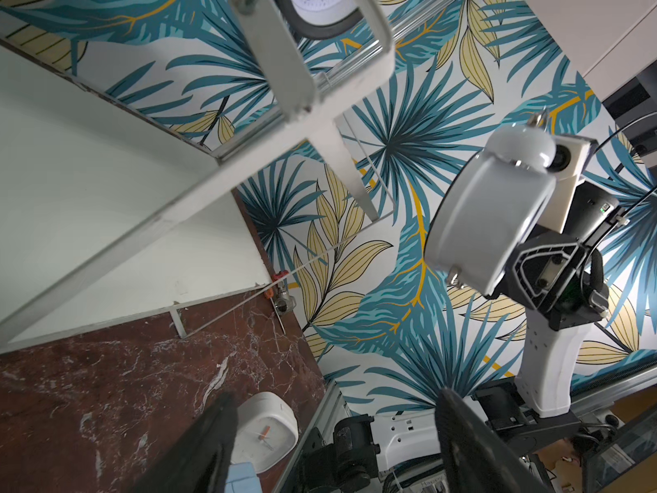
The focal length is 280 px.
Query: Of the white square clock seen at (270, 430) and the spot at (346, 347), which lies nearer to the camera? Use a full sentence.
Result: Of the white square clock seen at (270, 430) and the spot at (346, 347), nearest the camera position is the white square clock seen at (270, 430).
Query: Taking 20 centimeters as the threshold, is the spot at (103, 77) beyond it from the camera? Reply YES or NO.
Result: YES
Query: Length of the straight line joining the shelf seen at (112, 192) and the white twin-bell clock seen at (488, 213)? Use a full sentence.
Result: As the crow flies, the shelf seen at (112, 192) to the white twin-bell clock seen at (488, 213) is 27.3 centimeters.
Query: Is the white twin-bell clock seen at (488, 213) in front of the shelf seen at (112, 192), as seen from the camera? Reply YES or NO.
Result: YES
Query: Please identify which of the spot at (474, 78) and the spot at (109, 449) is nearest the camera. Use a full sentence.
Result: Out of the spot at (474, 78) and the spot at (109, 449), closest to the camera is the spot at (109, 449).
Query: What's the 3D distance the white square clock seen at (270, 430) to the spot at (109, 449)? Use a full sentence.
Result: In the real scene, the white square clock seen at (270, 430) and the spot at (109, 449) are separated by 18.5 centimeters, point to point.
Query: From where this photo was taken, how far away is the spot at (439, 337)? Use a full sentence.
Result: The depth of the spot at (439, 337) is 74.9 centimeters.
Query: distance camera the spot at (589, 341)
Use a full sentence.
Result: Relative to the camera, the spot at (589, 341) sits at a depth of 65.8 centimeters.
